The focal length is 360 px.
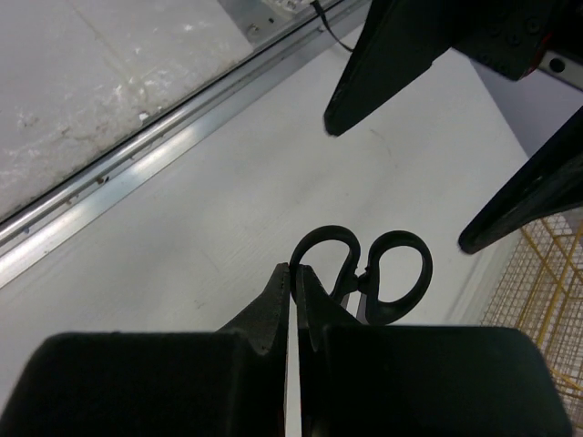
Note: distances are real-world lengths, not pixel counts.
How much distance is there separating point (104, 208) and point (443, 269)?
411 mm

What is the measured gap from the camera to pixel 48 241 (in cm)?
28.1

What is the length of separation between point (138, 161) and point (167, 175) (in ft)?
0.089

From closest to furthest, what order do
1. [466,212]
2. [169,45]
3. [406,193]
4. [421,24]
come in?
[421,24]
[169,45]
[406,193]
[466,212]

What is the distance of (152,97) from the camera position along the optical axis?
0.324 metres

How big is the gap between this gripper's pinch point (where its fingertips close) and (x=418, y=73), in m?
0.111

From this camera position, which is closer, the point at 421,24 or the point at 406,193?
the point at 421,24

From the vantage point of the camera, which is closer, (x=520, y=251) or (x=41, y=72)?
(x=41, y=72)

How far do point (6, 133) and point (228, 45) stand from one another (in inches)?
8.40

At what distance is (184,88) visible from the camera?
0.338 m

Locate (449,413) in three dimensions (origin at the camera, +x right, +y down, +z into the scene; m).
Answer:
(0.013, 0.016, 0.029)

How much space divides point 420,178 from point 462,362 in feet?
1.582

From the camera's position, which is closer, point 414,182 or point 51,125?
point 51,125

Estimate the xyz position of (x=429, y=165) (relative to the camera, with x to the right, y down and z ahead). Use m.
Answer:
(0.185, -0.078, 0.496)

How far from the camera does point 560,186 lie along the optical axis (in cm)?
10.4

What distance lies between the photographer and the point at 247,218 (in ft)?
1.183

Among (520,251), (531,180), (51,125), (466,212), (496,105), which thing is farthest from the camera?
(496,105)

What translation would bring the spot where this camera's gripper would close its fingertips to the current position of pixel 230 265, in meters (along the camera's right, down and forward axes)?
(-0.061, 0.020, 0.198)

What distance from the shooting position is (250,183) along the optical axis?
14.46 inches

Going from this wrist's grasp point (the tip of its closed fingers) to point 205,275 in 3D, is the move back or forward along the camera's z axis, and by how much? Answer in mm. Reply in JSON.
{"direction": "forward", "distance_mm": 185}

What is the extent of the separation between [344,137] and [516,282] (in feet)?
1.203

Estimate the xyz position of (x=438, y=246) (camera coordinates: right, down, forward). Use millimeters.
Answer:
(193, 34, 483)

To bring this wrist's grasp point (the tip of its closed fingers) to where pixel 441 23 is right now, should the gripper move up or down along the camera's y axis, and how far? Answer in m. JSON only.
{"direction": "up", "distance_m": 0.108}

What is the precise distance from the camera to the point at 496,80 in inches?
23.77

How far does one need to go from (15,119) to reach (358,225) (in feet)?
1.110

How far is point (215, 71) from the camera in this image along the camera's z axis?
358mm

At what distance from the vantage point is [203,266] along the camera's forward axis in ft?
1.096
